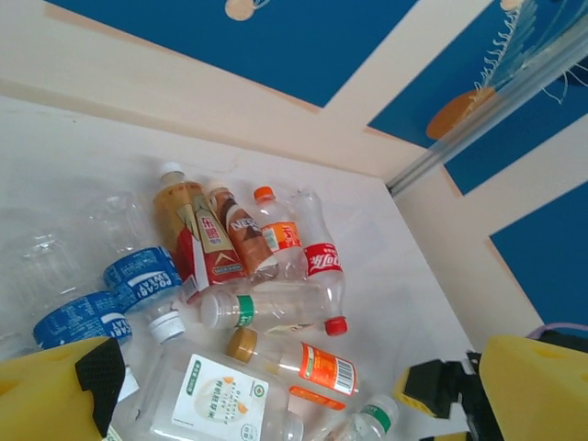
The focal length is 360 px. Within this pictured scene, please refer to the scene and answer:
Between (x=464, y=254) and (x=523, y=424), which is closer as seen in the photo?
(x=523, y=424)

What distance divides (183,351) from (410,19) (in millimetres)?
541

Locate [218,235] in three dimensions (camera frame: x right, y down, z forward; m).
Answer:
(-0.088, 0.018, 0.415)

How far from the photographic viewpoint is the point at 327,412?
0.447 meters

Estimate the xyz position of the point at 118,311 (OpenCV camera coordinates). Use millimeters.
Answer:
(-154, 81, 315)

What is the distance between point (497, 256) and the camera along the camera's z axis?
31.05 inches

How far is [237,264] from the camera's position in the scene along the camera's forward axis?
40.9 cm

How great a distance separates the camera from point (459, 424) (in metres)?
0.582

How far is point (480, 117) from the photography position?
0.812 m

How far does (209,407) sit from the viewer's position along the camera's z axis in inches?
12.52

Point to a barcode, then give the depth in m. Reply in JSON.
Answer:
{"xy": [344, 376], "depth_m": 0.416}

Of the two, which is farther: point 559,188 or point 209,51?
point 559,188

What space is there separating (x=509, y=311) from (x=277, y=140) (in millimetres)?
605

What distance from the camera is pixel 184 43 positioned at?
45.1cm

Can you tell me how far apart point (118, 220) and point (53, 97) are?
0.210 m

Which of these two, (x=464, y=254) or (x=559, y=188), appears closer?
(x=559, y=188)

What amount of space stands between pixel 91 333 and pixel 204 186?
0.272m

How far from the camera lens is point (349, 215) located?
0.739 m
